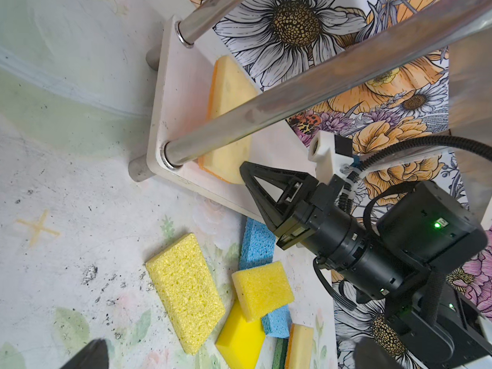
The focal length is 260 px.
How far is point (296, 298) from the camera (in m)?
0.60
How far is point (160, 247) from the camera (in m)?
0.32
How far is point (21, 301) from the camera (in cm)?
20.6
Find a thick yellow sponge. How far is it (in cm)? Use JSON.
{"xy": [178, 269], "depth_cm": 31.9}
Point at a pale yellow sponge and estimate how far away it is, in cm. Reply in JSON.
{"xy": [232, 88], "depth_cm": 28.9}
